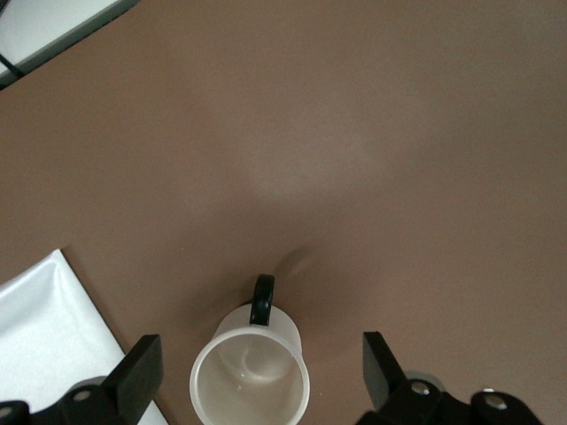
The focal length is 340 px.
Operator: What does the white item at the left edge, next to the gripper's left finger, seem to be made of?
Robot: It seems to be made of a smooth, slightly shiny fabric.
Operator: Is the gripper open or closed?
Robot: The gripper is open.
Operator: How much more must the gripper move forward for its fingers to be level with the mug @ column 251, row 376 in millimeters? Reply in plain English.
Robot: Estimated 182 mm.
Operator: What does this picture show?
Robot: A white mug with a black handle sits on a brown surface between two black gripper fingers, with a white cloth-like item on the left and part of a white object in the top-left corner.
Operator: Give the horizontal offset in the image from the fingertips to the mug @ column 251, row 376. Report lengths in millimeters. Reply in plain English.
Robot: That's 24 mm to the left.
